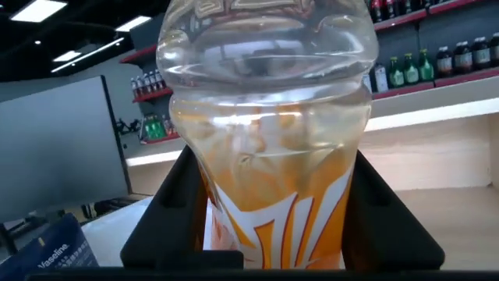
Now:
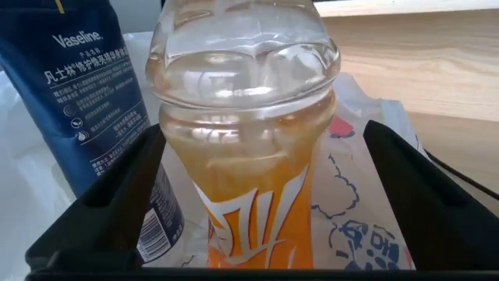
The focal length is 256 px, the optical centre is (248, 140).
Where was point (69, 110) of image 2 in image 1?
out of view
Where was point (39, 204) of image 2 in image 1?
out of view
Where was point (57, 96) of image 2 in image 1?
out of view
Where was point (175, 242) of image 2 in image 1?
out of view
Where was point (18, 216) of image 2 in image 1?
out of view
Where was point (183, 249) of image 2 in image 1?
out of view
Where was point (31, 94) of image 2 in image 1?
out of view
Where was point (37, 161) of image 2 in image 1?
out of view
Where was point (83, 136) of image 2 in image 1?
out of view
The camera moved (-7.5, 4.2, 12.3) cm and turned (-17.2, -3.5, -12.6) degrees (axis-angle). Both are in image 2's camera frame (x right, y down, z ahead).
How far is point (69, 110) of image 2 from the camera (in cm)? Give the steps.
Match in image 1: out of view, so can't triangulate
Estimated depth ≈ 12.2 cm
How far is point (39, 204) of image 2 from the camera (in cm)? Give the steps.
Match in image 1: out of view, so can't triangulate
Estimated depth ≈ 15.5 cm
